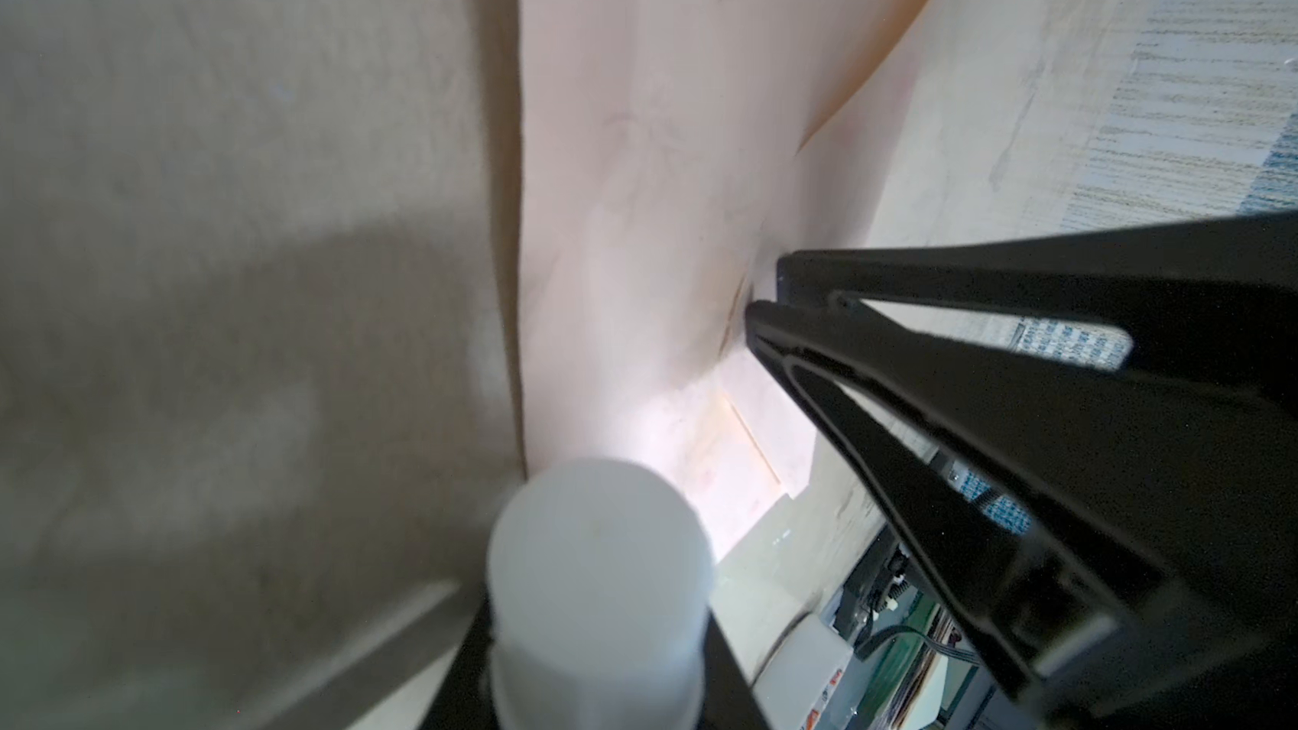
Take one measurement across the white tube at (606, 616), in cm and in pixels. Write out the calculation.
Actual size ≈ 2.1 cm
Edge pixels: (493, 616), (707, 616)
Size in pixels = 707 − 493 = 214 px
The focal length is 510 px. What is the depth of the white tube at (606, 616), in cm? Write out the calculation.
Distance = focal length × actual size / size in pixels = 510 × 2.1 / 214 = 5.0 cm
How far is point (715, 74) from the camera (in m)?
0.079
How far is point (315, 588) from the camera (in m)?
0.068
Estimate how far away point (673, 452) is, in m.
0.118
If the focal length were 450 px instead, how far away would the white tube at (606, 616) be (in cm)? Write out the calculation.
Distance = focal length × actual size / size in pixels = 450 × 2.1 / 214 = 4.4 cm
